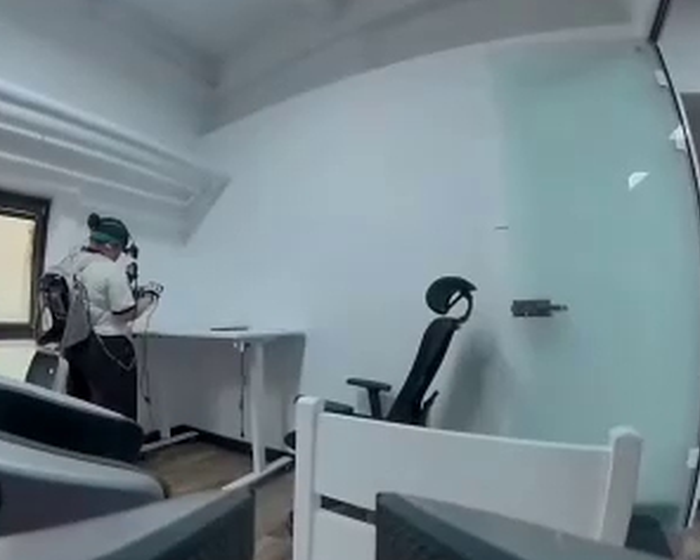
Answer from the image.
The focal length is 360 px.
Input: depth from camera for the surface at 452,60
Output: ~189.5 cm
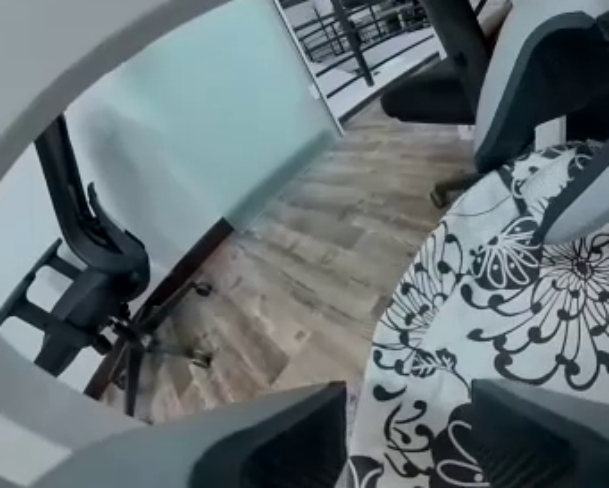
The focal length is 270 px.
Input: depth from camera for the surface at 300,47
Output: ~145.2 cm
